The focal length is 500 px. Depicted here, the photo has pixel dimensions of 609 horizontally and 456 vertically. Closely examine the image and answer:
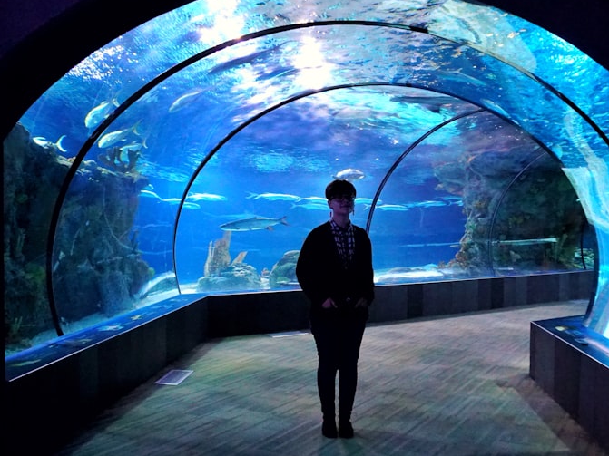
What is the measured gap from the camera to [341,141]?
57.5ft

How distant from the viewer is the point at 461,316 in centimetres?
1079

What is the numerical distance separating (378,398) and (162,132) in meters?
5.59

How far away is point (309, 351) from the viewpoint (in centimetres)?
752

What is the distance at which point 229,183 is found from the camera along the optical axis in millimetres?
26811

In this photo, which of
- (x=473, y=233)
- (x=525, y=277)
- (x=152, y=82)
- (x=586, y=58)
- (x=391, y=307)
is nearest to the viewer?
(x=586, y=58)

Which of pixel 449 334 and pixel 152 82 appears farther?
pixel 449 334

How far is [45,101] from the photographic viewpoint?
5528mm

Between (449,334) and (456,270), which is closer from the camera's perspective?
(449,334)

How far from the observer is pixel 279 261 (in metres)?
19.5

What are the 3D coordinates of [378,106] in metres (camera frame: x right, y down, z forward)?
(1.86, -3.03, 12.28)

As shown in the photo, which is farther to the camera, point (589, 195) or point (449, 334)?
point (449, 334)

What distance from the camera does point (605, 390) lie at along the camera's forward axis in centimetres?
399

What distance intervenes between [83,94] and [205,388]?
360 centimetres

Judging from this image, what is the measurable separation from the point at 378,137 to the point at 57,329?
12356 mm

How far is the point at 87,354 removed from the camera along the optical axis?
189 inches

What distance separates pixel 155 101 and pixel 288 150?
12.2 metres

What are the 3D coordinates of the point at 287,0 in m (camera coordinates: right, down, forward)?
(-0.17, -2.30, 5.01)

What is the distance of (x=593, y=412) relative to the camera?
419 centimetres

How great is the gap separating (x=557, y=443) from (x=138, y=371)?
14.4 feet

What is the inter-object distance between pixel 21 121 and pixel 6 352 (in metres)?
2.76

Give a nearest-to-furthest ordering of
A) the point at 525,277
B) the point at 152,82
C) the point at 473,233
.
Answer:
the point at 152,82
the point at 525,277
the point at 473,233

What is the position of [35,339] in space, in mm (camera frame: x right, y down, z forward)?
(-3544, 1473, 6828)
